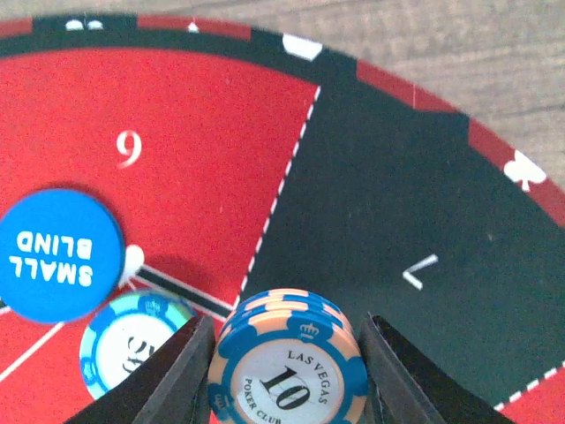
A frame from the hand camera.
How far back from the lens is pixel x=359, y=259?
approx. 0.127 metres
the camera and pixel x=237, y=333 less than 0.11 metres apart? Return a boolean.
true
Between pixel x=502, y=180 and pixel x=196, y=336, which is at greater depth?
pixel x=502, y=180
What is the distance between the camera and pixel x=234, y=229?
approx. 0.128 metres
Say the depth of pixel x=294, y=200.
approx. 0.128 metres
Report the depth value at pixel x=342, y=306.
approx. 0.126 metres
